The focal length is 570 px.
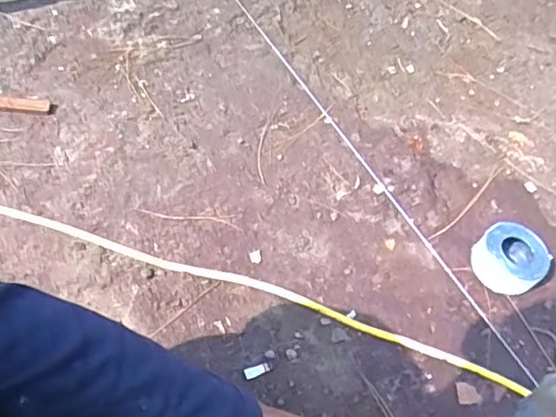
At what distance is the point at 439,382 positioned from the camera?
661 millimetres

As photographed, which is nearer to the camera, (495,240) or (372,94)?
(495,240)

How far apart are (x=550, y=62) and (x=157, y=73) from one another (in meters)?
0.662

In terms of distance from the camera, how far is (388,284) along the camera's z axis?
0.723 meters

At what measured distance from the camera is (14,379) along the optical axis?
29.9 centimetres

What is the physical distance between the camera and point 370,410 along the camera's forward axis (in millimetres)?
637

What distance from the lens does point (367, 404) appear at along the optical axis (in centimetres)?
64.1

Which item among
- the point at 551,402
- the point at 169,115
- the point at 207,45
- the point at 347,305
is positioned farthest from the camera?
the point at 207,45

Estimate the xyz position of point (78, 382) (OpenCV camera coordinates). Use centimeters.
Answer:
(-11.4, 10.0, 32.3)

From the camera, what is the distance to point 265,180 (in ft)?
2.522

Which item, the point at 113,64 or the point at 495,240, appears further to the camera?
the point at 113,64

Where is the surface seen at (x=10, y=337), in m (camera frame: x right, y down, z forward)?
(-0.141, 0.068, 0.296)

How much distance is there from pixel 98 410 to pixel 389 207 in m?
0.519

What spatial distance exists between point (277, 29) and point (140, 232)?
0.432 m

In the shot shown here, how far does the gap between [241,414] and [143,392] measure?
0.071 meters

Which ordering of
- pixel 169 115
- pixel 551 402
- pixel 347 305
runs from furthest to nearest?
pixel 169 115, pixel 347 305, pixel 551 402

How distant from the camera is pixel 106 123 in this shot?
77.0 centimetres

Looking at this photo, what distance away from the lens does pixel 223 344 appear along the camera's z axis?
64.7 centimetres

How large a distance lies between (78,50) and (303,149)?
1.178 feet

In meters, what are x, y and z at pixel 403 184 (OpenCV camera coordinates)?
(0.173, -0.033, 0.788)

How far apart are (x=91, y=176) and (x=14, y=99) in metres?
0.155

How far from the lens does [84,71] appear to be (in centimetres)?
80.7

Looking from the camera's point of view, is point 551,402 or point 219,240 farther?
point 219,240
